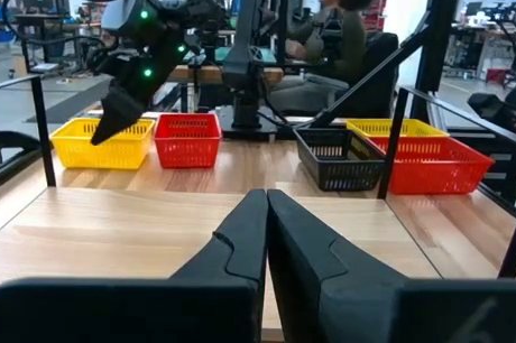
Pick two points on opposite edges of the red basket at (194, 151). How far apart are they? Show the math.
Real size ≈ 10.6 cm
Edges: (155, 140), (219, 140)
Apparent size = 219 − 155 = 64 px
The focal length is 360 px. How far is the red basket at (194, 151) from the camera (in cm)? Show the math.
Distance = focal length × real size / apparent size = 360 × 10.6 / 64 = 59.6 cm
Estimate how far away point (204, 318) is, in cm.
3.5
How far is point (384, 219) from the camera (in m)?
0.407
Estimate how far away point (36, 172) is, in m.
0.585
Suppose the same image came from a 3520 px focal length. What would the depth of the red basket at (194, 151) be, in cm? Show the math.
Distance = focal length × real size / apparent size = 3520 × 10.6 / 64 = 583.0 cm
